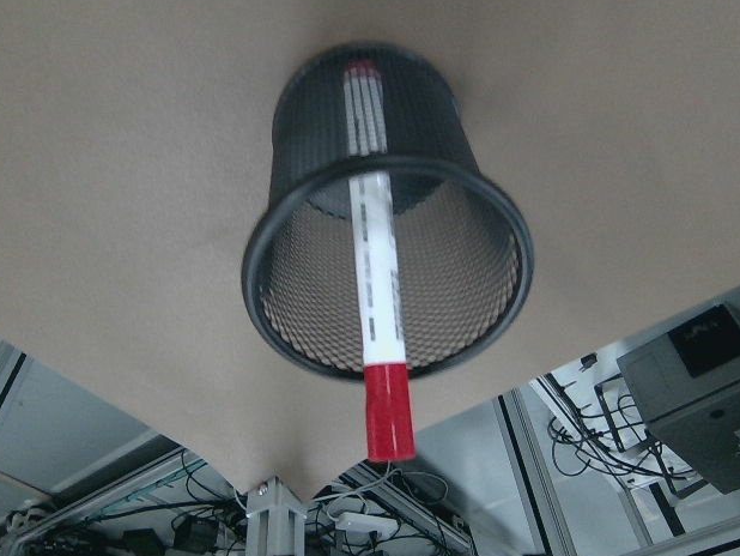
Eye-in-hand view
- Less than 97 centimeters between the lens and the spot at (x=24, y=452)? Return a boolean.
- false
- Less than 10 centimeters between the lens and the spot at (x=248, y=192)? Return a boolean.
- false
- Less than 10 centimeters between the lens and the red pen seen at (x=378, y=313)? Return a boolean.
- false
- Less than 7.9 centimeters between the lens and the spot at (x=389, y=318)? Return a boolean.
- false
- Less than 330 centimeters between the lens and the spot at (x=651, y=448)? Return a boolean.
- true
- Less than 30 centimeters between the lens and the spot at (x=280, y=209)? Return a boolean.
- true
